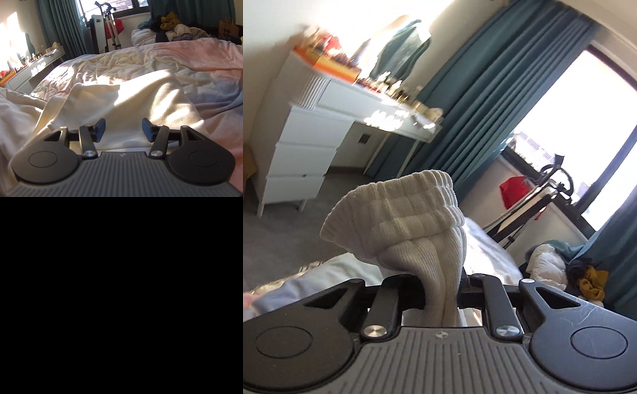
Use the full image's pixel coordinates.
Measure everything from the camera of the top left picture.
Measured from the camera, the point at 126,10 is 125.9 centimeters away.
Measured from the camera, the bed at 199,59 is 32.8 centimeters away.
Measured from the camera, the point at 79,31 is 140.0 centimeters away.
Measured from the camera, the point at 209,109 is 18.1 centimeters away.
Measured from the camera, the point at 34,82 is 139.9 centimeters away.
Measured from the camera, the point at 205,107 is 18.3 centimeters away.
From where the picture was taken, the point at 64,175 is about 3.8 centimeters away.
